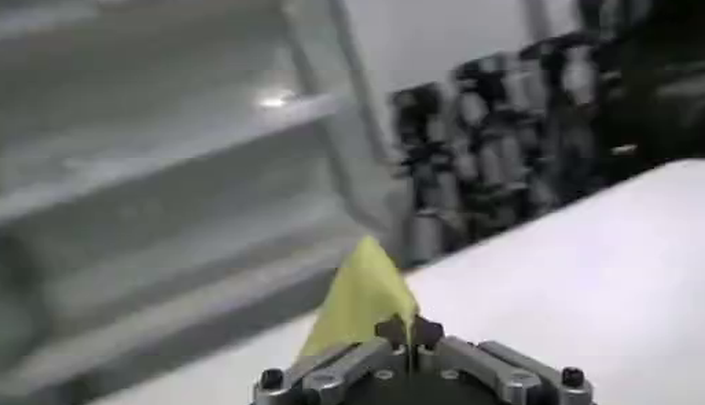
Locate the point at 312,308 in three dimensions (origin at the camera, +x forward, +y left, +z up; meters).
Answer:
(1.481, 0.128, -0.346)

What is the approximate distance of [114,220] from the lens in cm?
134.4

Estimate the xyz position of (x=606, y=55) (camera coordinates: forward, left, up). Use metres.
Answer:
(1.333, -0.769, 0.445)

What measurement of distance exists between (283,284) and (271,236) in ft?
1.214

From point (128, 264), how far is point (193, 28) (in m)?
0.708

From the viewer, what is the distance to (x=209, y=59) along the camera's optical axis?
138.7 cm

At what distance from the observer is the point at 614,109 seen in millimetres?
1342

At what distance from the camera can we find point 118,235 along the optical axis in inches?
53.18

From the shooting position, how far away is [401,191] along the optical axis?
1.526 meters

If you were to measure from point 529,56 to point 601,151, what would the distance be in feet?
1.308

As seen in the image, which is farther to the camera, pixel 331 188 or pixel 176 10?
pixel 331 188

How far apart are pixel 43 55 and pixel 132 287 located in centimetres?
65.3

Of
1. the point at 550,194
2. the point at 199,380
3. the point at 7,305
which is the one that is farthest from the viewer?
the point at 550,194

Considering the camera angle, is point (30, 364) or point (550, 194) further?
point (550, 194)

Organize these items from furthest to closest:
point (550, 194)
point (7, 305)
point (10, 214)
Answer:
1. point (550, 194)
2. point (7, 305)
3. point (10, 214)

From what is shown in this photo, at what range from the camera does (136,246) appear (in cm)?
136.5

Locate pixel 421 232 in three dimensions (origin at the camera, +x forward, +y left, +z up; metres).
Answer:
(1.526, -0.234, -0.103)

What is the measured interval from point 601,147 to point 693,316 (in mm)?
1166

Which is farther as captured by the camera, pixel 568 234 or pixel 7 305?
pixel 7 305

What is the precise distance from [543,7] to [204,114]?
1.460m

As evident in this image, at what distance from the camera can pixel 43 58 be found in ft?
3.874

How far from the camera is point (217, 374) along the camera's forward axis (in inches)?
23.59

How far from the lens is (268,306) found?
1452mm
